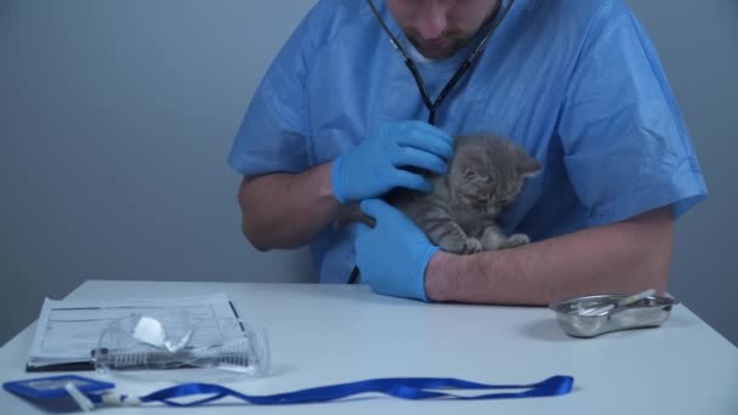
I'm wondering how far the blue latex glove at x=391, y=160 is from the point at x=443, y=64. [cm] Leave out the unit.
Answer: 17
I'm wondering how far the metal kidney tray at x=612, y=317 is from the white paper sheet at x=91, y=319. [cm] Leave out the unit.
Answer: 53
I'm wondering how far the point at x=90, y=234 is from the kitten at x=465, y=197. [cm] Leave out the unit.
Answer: 66
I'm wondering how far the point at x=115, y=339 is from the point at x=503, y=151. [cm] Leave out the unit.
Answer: 53
